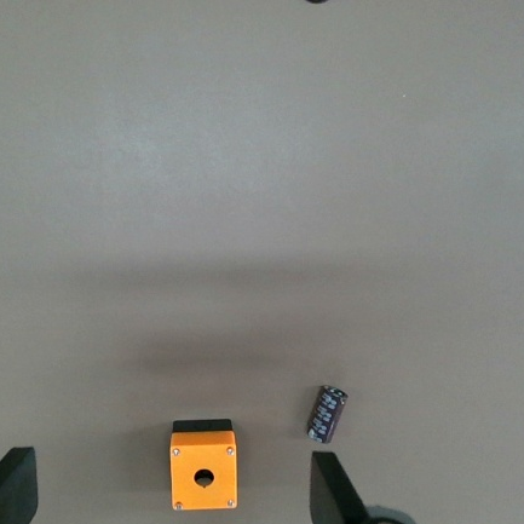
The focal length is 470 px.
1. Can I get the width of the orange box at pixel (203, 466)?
2.9 in
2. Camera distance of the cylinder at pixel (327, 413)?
21.3 in
